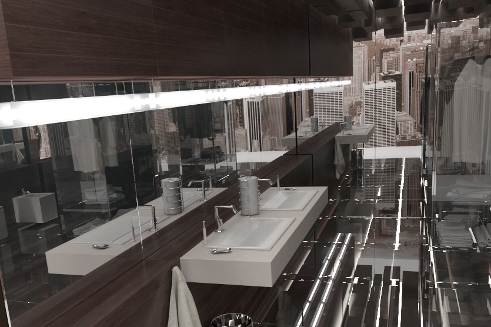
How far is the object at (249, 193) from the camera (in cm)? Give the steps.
Opposite edges: (248, 176), (250, 215)
Physical size ~ 26.9 cm
Apparent size = sqrt((250 - 248)**2 + (215 - 176)**2) = 39 px
Focal length ~ 520 px
Distance = focal length * physical size / apparent size = 520 * 26.9 / 39 = 358.7 cm
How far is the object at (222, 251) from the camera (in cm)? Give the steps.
Opposite edges: (211, 251), (231, 250)
Physical size ~ 11.0 cm
Apparent size = sqrt((231 - 211)**2 + (251 - 250)**2) = 20 px
Distance = focal length * physical size / apparent size = 520 * 11.0 / 20 = 286.0 cm
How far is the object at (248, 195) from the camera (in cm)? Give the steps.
Opposite edges: (248, 176), (250, 215)
Physical size ~ 26.7 cm
Apparent size = sqrt((250 - 248)**2 + (215 - 176)**2) = 39 px
Distance = focal length * physical size / apparent size = 520 * 26.7 / 39 = 356.0 cm
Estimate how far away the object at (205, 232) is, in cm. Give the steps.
Opposite edges: (203, 221), (205, 244)
Physical size ~ 13.4 cm
Apparent size = sqrt((205 - 203)**2 + (244 - 221)**2) = 23 px
Distance = focal length * physical size / apparent size = 520 * 13.4 / 23 = 303.0 cm
